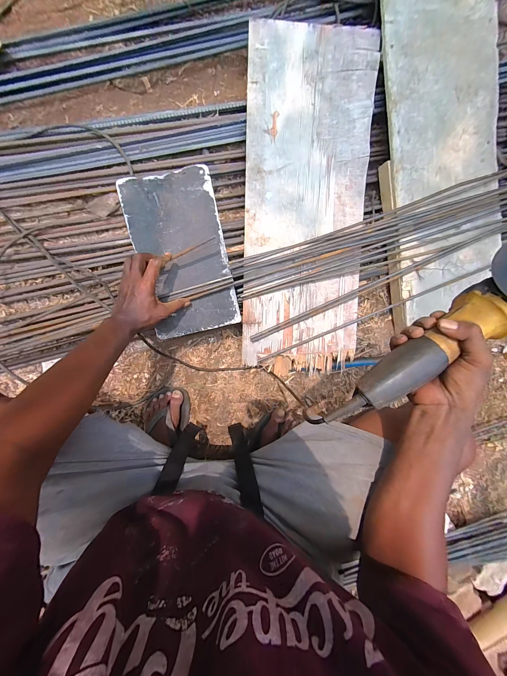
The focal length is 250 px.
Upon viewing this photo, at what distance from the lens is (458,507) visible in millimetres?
779

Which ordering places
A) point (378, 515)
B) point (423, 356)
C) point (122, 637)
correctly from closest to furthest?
point (122, 637)
point (423, 356)
point (378, 515)

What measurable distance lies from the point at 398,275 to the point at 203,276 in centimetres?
50.1

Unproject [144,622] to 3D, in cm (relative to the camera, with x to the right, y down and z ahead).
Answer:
(-8.2, 21.6, 18.7)

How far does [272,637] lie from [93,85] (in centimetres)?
101.7

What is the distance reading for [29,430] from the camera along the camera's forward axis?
248 mm

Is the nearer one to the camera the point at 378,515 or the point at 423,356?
the point at 423,356

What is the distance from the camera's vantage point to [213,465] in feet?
1.539

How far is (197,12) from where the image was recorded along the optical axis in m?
0.610

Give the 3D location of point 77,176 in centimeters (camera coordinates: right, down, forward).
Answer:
(-42.3, -38.8, 59.4)

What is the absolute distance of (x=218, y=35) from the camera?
617 mm

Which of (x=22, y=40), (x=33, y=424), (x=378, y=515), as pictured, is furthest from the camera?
(x=22, y=40)

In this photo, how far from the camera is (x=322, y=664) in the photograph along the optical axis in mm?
189

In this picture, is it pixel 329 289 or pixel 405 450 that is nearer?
pixel 405 450

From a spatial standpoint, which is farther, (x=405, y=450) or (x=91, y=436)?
(x=91, y=436)

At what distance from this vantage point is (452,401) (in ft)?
0.983

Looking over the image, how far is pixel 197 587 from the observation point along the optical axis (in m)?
0.233

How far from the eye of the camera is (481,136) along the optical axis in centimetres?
62.8

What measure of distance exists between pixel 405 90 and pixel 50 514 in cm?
104.9

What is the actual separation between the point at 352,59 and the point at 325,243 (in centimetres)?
41.3

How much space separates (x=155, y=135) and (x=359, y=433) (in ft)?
2.588

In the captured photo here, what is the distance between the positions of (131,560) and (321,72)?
934mm

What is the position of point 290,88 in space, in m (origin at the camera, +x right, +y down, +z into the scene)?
(0.087, -0.579, 0.574)
